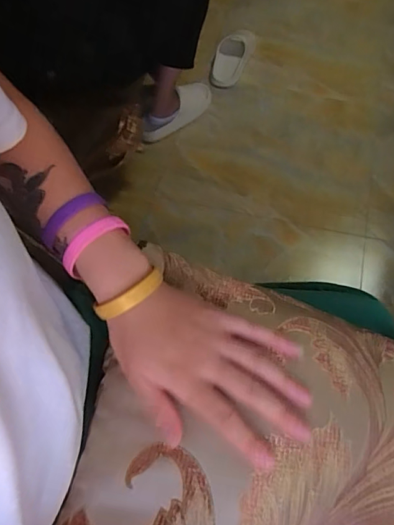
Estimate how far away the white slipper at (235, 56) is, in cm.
155.5
